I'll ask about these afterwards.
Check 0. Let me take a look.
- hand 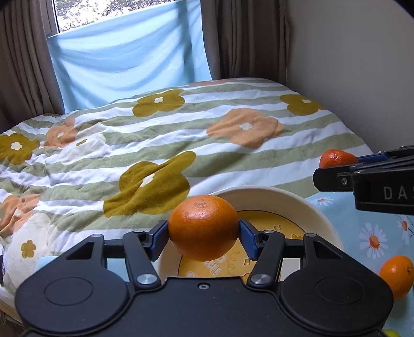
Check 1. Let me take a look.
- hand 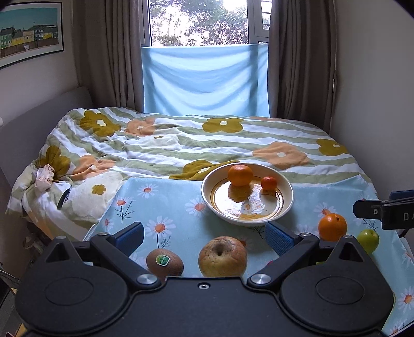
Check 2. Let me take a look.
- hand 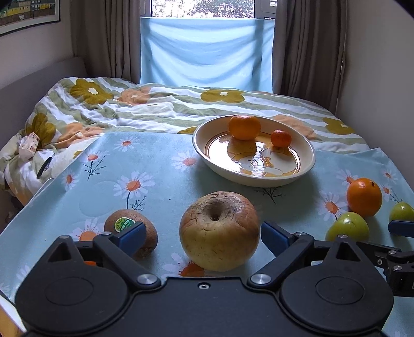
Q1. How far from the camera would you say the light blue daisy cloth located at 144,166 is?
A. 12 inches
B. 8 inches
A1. A

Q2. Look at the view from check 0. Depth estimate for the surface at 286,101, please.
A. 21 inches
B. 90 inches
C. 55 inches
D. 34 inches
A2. D

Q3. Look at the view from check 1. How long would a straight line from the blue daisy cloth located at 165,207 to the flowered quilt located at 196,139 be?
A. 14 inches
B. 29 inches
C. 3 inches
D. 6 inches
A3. B

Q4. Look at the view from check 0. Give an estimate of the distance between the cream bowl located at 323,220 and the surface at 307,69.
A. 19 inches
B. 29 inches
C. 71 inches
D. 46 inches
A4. D

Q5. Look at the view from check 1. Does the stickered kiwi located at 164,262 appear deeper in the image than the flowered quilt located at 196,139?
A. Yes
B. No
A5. B

